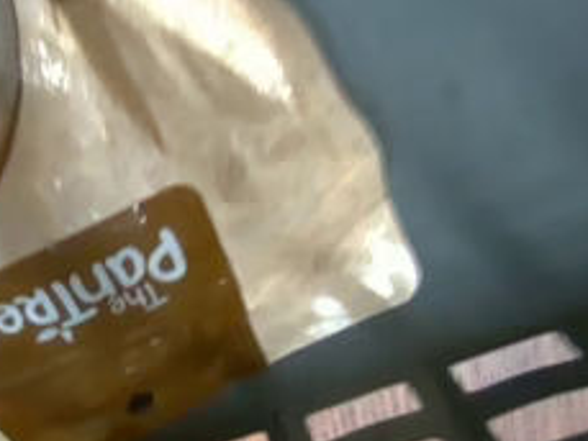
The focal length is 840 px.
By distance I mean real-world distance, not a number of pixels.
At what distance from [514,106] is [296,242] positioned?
61 millimetres

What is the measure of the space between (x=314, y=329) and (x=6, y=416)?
82 mm

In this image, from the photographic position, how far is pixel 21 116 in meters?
0.169

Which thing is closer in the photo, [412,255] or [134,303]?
[134,303]

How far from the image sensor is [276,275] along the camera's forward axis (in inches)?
7.99

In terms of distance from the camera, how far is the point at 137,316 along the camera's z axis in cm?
19.0

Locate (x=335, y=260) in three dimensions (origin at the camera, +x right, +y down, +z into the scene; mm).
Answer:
(9, 10, 213)

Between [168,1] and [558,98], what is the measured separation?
0.098 metres

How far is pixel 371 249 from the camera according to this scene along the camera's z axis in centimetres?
21.6

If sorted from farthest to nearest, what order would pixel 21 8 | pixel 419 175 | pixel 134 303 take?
pixel 419 175, pixel 134 303, pixel 21 8

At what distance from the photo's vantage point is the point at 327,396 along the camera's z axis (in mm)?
214

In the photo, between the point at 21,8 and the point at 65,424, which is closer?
the point at 21,8

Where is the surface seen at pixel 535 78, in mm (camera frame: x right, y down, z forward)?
(54, -33, 215)

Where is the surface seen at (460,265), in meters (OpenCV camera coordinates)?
(0.040, 0.012, 0.224)

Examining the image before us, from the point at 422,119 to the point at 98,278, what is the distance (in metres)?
0.087

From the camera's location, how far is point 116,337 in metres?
0.191

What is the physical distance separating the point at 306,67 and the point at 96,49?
49 millimetres

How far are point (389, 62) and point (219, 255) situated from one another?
2.40 inches

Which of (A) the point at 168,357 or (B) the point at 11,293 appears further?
(A) the point at 168,357

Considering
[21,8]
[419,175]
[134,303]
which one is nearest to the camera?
[21,8]

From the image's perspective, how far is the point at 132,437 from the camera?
209 mm

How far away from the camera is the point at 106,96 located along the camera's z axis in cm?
17.0

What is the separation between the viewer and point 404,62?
8.20 inches
